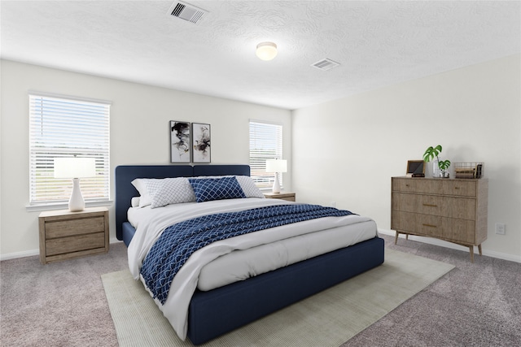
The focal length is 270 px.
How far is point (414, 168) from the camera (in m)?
3.855
